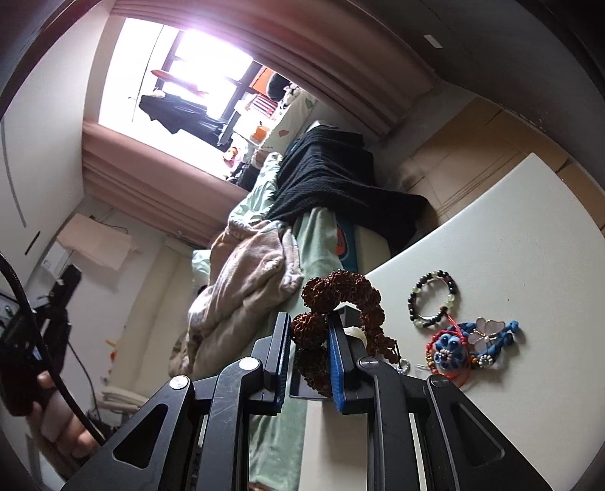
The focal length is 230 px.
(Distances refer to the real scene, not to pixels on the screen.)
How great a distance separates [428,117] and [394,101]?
0.250 m

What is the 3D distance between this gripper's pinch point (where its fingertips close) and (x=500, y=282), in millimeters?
188

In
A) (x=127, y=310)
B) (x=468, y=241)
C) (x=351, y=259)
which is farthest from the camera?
(x=127, y=310)

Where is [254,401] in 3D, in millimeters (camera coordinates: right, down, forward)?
(-17, 46, 64)

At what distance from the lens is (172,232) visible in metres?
2.178

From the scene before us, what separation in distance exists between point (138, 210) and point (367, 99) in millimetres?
2303

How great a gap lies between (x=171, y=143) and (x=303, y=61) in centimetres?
142.5

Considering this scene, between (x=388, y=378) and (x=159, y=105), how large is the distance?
8.094ft

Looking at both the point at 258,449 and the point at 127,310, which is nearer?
the point at 258,449

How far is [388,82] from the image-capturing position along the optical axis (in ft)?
3.382

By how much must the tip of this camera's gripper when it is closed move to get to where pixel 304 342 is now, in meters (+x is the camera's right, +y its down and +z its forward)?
(-0.002, 0.004, -0.019)

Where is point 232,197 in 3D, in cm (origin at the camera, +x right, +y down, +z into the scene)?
(-61.6, -52.2, 183.7)

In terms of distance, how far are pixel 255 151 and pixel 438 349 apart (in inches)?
71.75

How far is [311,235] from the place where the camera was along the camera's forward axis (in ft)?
2.030

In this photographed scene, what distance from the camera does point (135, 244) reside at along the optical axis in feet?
6.588

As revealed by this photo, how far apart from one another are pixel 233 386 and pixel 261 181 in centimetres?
133.5

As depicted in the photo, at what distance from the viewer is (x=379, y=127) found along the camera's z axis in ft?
4.113

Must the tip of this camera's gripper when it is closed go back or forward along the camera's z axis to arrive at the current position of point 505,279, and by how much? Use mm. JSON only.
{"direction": "forward", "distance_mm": 31}

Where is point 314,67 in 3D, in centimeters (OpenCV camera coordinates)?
(4.6, -110.9, 99.7)

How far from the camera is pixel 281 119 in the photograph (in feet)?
4.616

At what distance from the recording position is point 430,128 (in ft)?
3.214

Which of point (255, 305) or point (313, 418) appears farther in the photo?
point (255, 305)

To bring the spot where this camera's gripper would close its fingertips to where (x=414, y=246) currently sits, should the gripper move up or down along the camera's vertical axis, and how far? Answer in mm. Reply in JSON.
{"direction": "up", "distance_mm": 54}

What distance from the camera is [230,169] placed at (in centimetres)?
233.3

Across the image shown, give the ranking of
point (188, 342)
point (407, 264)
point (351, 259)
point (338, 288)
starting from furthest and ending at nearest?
point (188, 342) → point (351, 259) → point (407, 264) → point (338, 288)

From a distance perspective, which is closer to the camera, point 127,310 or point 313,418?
point 313,418

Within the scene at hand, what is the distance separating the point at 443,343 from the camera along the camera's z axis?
18.2 centimetres
